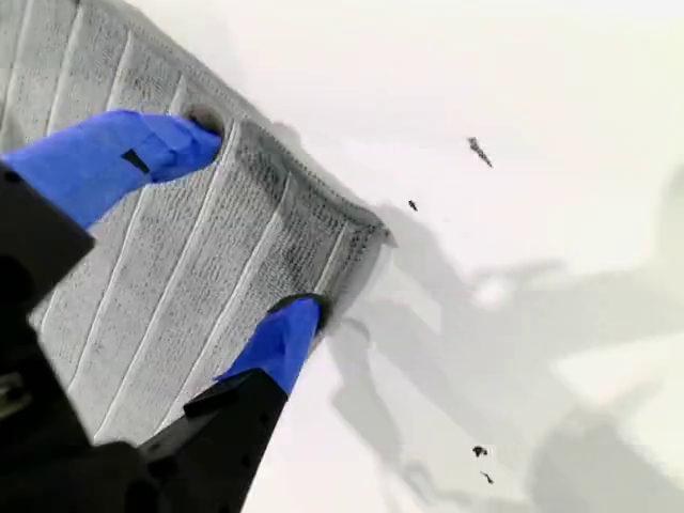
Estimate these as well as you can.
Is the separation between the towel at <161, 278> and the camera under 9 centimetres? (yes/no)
no

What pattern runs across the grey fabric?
Parallel lighter stripes

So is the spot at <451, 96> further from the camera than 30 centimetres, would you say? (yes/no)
no

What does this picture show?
A black gripper with blue-covered fingers is on a grey cloth lying on a white surface with a few small dark specks on it.

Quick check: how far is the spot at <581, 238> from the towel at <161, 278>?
14.5 centimetres

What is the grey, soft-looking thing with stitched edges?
It looks like a cleaning cloth or towel.

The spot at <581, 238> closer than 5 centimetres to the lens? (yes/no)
no

